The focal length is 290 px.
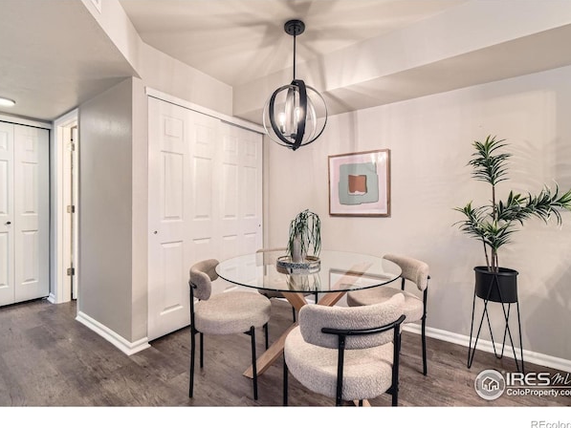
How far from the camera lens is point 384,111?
284 cm

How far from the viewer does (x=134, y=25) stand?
2.15 metres

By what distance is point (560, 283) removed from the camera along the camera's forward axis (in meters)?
2.10

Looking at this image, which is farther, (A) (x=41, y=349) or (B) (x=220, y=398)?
(A) (x=41, y=349)

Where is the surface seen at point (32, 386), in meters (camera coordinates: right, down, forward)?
(-1.61, 1.10, 1.87)

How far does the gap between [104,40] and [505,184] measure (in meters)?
2.98

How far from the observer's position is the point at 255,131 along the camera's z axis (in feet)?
11.7

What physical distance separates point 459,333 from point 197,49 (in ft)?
10.8

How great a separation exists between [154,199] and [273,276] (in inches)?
51.8

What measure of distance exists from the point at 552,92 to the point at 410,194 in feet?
3.92

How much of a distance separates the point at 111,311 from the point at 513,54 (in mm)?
3597

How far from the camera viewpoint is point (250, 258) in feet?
7.97

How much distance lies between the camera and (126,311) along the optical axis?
93.3 inches

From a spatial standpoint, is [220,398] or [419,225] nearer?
[220,398]

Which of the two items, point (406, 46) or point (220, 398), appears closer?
point (220, 398)

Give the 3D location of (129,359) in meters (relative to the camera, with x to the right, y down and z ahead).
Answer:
(-1.17, 1.10, 2.21)

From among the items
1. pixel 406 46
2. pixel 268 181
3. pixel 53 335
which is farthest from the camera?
pixel 268 181

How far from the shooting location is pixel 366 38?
2.33 meters

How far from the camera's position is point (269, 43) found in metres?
2.39

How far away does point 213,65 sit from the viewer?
9.09ft

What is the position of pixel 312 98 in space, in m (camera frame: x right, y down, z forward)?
(0.25, -1.08, 2.75)

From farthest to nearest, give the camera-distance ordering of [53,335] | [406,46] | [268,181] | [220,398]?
[268,181], [53,335], [406,46], [220,398]

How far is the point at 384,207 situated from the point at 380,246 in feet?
1.25
